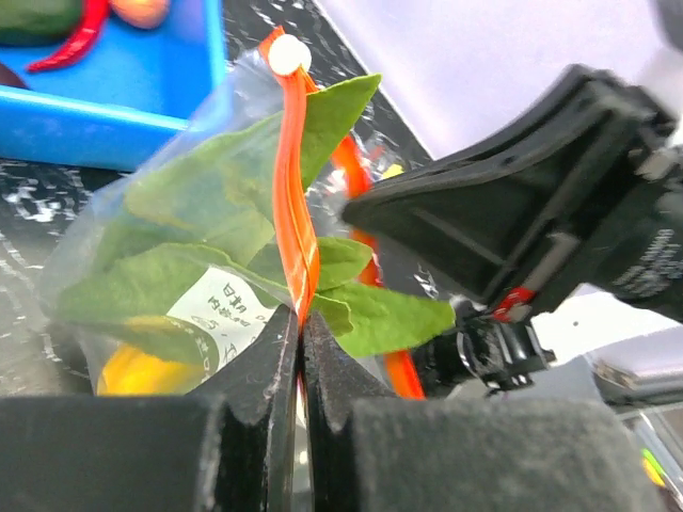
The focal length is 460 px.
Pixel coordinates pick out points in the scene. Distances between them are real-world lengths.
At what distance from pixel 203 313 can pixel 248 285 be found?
0.087 ft

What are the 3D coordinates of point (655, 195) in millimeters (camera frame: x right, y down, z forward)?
(106, -20, 163)

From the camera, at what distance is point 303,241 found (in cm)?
14.0

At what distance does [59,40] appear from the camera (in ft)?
1.508

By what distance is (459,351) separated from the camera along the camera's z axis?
1.746ft

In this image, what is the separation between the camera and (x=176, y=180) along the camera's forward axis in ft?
0.634

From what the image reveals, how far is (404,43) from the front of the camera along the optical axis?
72.8cm

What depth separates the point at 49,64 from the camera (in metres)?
0.450

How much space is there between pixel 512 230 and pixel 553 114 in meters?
0.049

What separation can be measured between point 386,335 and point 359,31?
67.6 cm

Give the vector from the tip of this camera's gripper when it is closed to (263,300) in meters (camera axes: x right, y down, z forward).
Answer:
(-0.014, -0.005, 0.013)

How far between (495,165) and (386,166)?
0.489 meters

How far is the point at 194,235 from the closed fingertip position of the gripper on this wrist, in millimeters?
67

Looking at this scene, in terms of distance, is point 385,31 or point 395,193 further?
point 385,31

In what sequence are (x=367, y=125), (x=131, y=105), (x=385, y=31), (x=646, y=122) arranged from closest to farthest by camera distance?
1. (x=646, y=122)
2. (x=131, y=105)
3. (x=367, y=125)
4. (x=385, y=31)

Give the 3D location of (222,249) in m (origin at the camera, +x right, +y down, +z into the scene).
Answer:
(-0.046, -0.003, 0.177)

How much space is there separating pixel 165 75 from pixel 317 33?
291 millimetres

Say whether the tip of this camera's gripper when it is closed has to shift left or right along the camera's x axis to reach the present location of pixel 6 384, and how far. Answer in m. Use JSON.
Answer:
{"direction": "left", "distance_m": 0.255}

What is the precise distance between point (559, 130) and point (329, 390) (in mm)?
143

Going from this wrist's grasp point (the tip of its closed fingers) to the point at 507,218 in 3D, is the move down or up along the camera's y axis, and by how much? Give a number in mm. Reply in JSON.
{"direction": "up", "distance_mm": 36}

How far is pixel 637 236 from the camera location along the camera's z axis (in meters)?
0.185

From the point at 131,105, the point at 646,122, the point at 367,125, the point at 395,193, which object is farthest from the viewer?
the point at 367,125

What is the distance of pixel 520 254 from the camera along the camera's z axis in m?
0.201

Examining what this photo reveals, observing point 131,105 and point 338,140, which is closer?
point 338,140

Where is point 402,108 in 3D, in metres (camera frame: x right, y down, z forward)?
(0.098, -0.238, 0.755)

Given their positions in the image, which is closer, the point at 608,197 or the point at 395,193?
the point at 608,197

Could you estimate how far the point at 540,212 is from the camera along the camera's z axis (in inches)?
7.48
